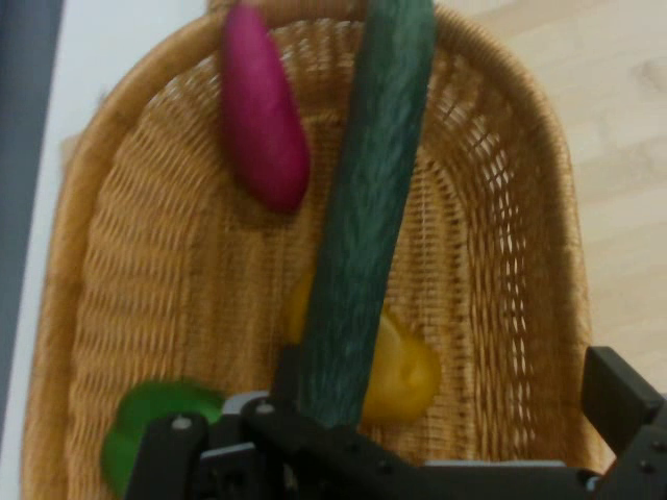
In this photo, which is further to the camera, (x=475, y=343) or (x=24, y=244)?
(x=24, y=244)

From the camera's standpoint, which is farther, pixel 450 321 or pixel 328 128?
pixel 328 128

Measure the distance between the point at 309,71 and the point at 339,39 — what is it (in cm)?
2.9

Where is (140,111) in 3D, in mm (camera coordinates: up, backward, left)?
(80, -368, 113)

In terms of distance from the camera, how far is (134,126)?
14.57 inches

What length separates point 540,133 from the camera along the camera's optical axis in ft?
1.012

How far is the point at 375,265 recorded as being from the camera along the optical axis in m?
0.285

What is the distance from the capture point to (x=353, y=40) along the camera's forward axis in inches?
14.84

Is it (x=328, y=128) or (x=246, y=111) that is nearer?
(x=246, y=111)

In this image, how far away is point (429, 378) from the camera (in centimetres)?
32.9

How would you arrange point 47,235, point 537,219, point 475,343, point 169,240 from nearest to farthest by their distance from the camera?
point 537,219, point 475,343, point 169,240, point 47,235

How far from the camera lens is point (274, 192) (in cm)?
36.3

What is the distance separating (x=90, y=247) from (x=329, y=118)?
166 mm

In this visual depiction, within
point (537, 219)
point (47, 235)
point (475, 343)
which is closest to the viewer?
point (537, 219)

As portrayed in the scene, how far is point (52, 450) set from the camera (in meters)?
0.320

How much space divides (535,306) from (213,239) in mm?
196

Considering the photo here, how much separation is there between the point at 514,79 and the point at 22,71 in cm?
36.4

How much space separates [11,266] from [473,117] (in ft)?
1.038

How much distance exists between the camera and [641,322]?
347 millimetres

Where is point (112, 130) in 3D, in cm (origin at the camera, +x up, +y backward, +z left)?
(6.7, -35.9, 12.6)

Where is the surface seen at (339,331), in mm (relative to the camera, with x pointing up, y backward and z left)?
(-37, -278, -2)

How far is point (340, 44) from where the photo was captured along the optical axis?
0.381m

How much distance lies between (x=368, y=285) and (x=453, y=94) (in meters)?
0.140
